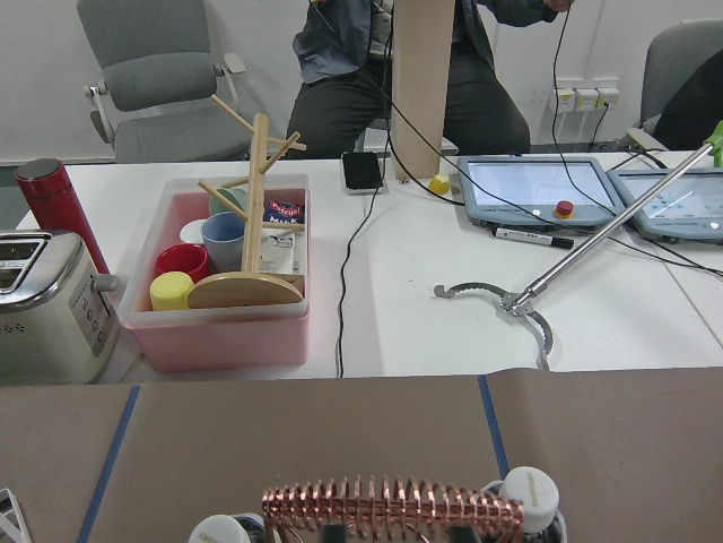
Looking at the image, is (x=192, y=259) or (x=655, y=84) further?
(x=655, y=84)

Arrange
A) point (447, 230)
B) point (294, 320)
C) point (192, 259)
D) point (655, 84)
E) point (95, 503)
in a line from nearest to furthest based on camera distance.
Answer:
1. point (95, 503)
2. point (294, 320)
3. point (192, 259)
4. point (447, 230)
5. point (655, 84)

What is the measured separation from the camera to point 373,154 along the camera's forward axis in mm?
1183

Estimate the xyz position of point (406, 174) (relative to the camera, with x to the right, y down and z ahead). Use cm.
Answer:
(9.4, -21.2, 111.7)

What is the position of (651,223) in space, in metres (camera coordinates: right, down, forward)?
(0.527, -0.093, 0.955)

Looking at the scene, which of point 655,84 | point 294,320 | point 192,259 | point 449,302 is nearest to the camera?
point 294,320

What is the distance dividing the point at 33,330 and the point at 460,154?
102.1 centimetres

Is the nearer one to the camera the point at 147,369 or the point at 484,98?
the point at 147,369

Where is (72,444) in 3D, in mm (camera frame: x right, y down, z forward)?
(-303, 177, 549)

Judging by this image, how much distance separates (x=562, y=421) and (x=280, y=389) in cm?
31.0

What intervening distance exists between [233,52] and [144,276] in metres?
1.75

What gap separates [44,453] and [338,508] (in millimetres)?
490

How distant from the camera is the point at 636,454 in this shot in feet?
1.76

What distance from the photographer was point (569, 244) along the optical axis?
943mm

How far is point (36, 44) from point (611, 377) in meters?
2.45

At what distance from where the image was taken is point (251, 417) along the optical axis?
57.1cm

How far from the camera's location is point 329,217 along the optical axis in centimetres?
102.4

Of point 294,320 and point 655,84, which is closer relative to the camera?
point 294,320

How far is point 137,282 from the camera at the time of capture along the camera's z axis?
711 mm

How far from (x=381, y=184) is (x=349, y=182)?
0.07 metres

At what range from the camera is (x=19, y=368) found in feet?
2.12

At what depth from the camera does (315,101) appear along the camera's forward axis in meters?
1.28

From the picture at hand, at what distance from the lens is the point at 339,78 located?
51.85 inches
